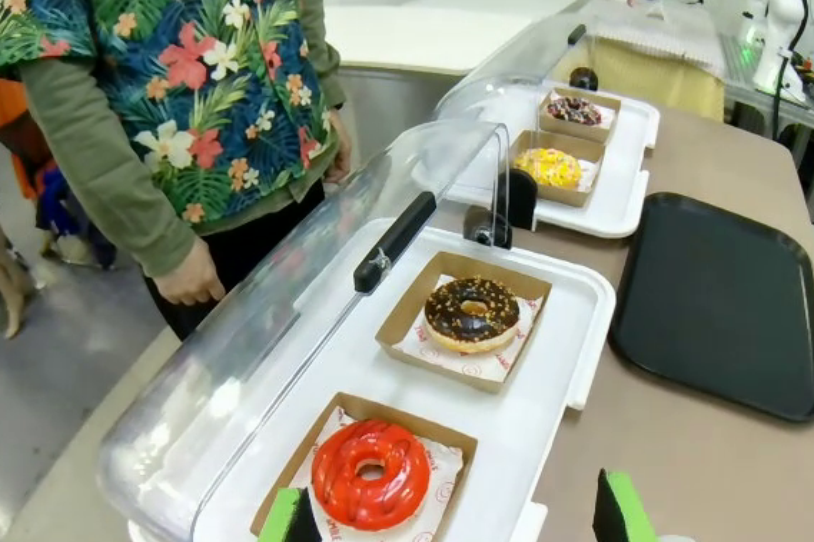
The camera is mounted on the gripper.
Which sits in front relative to the camera, the red-glazed donut @ (362, 504) or the black tray @ (718, 308)?
The red-glazed donut.
What's the minimum gripper opening that fits around the red-glazed donut @ (362, 504)? Round it. Don't use digits.
Four inches.
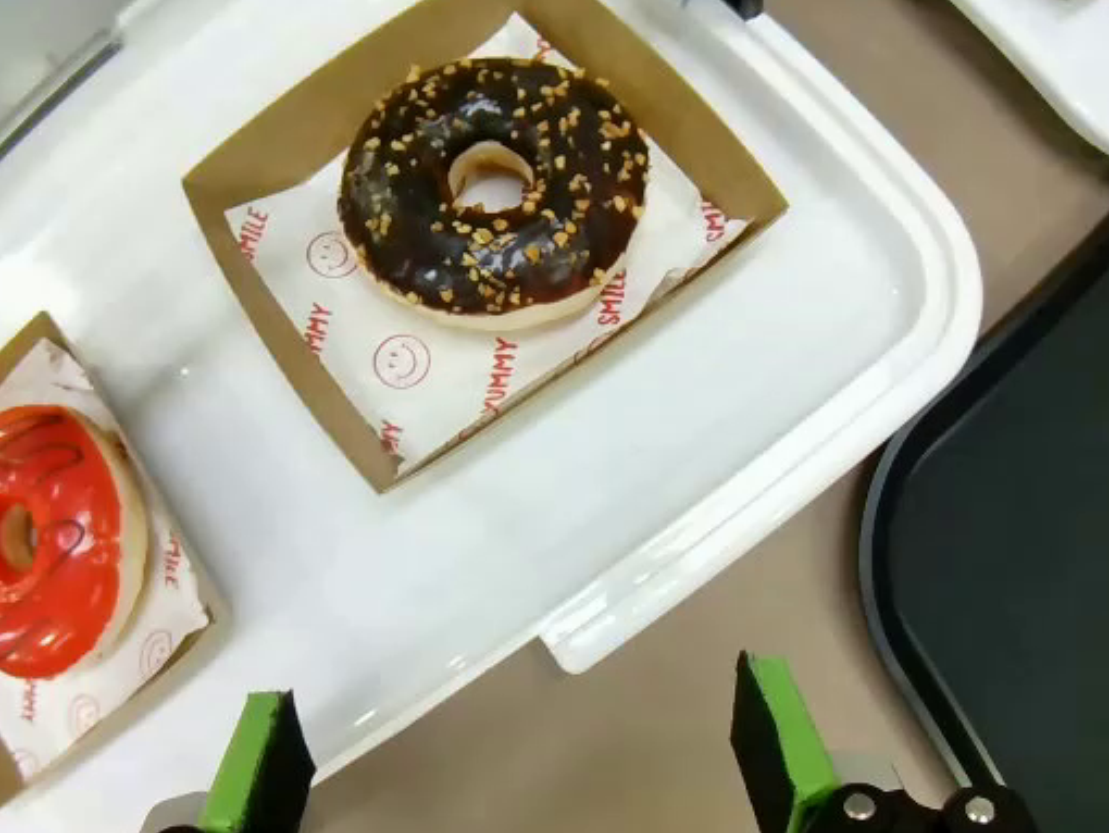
What's the minimum gripper opening that fits around the donut @ (525, 266)? Round it. Don't use digits.
Four inches.
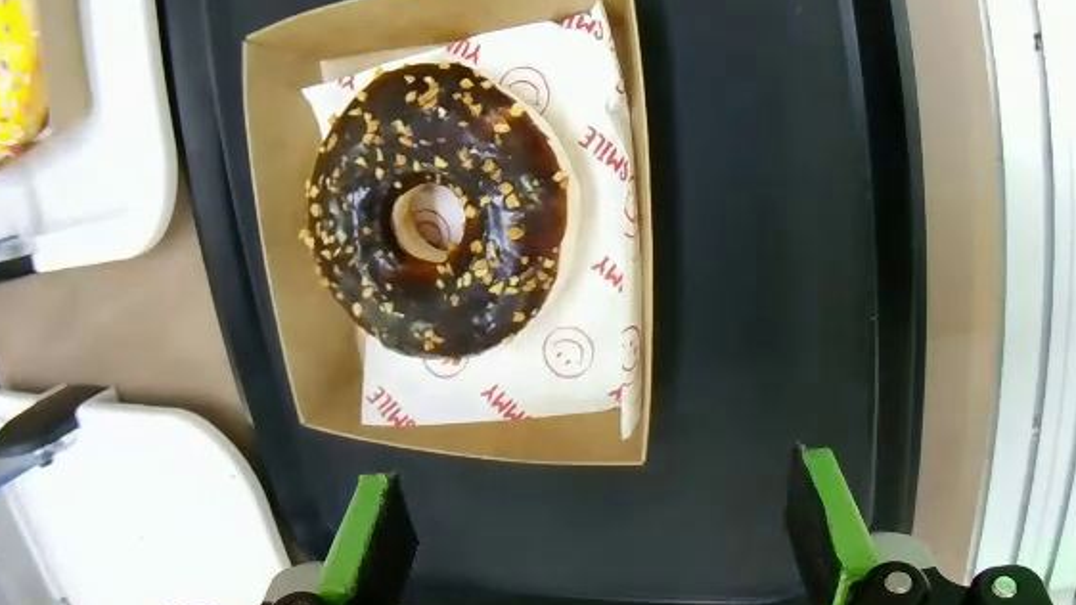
What's the minimum gripper opening that fits around the chocolate donut @ (433, 125)? Round it. Don't use digits.
Three inches.
